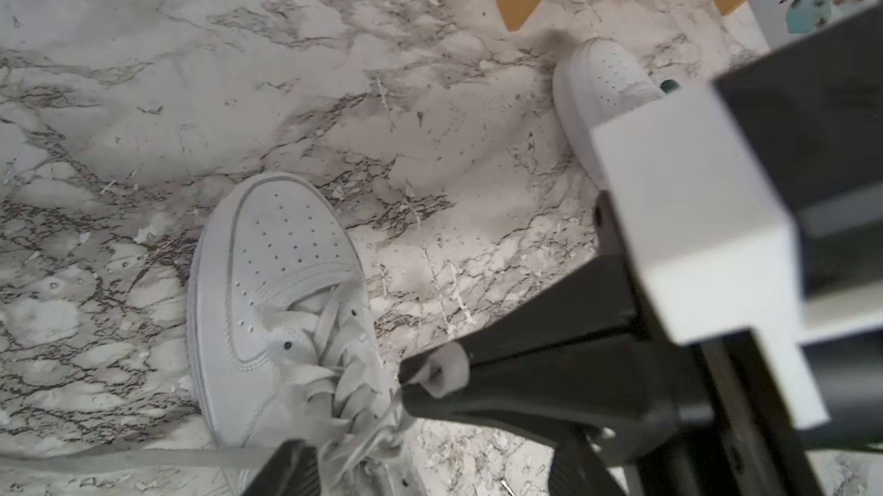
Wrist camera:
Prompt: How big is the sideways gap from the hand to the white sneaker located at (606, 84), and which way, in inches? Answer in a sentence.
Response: The left/right gap between the gripper fingers and the white sneaker located at (606, 84) measures 6.0in right.

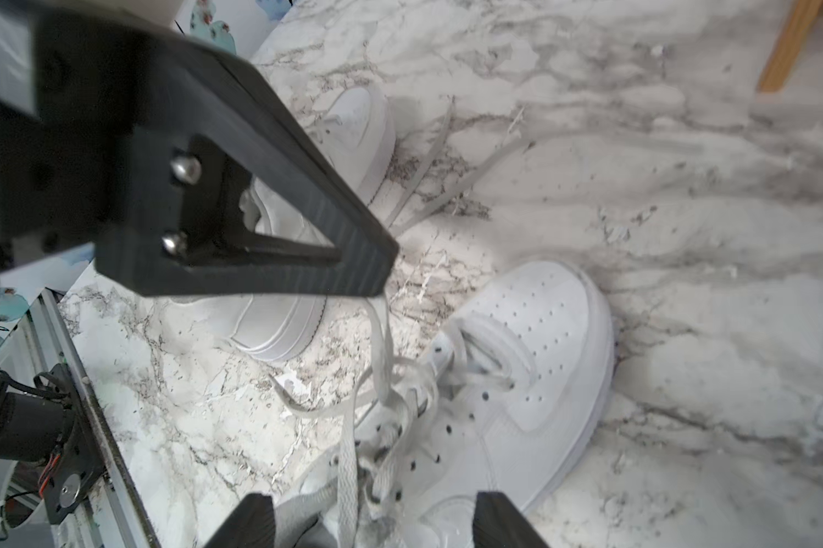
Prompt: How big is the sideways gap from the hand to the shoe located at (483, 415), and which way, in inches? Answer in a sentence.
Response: The left/right gap between the gripper fingers and the shoe located at (483, 415) measures 2.3in right.

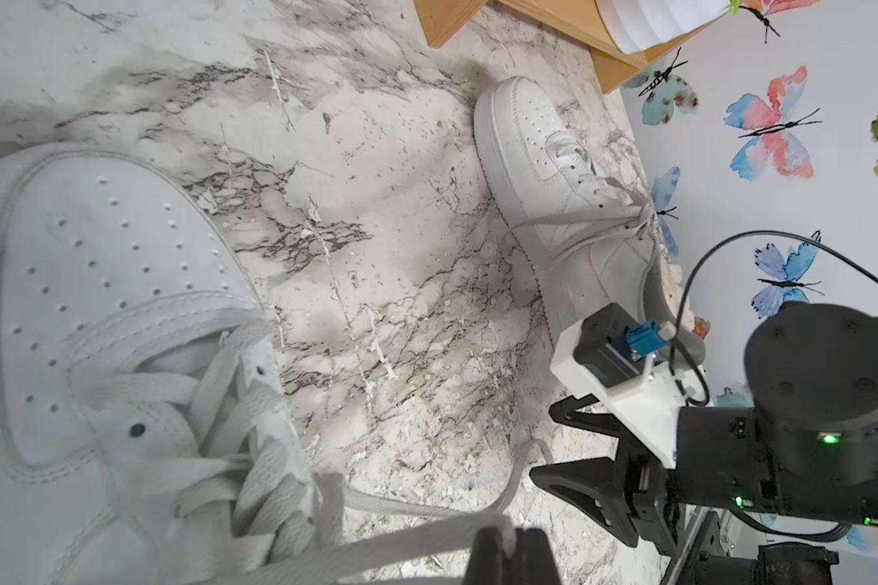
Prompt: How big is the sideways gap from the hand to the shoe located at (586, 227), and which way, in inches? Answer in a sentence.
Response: The left/right gap between the gripper fingers and the shoe located at (586, 227) measures 2.6in right.

